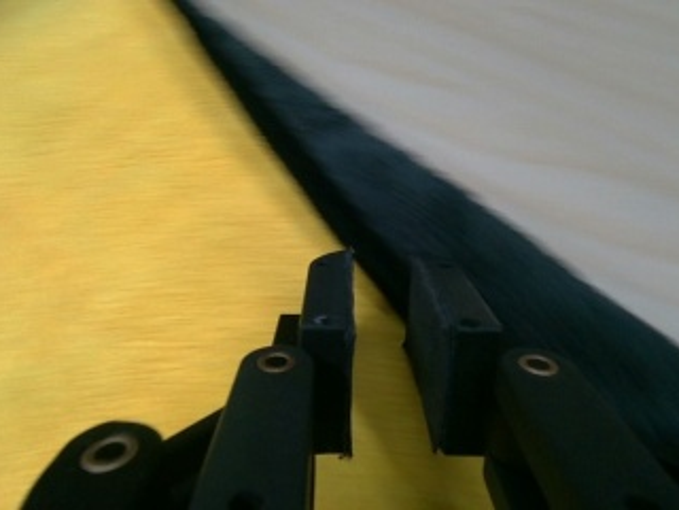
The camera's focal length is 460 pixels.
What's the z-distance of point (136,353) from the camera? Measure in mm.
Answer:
119 millimetres
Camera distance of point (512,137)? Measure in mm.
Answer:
140 millimetres
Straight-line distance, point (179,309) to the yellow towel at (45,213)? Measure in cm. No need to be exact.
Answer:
6 centimetres
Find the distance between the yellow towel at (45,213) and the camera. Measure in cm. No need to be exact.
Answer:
15 centimetres
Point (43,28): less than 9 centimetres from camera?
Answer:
No
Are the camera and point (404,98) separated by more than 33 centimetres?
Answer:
No
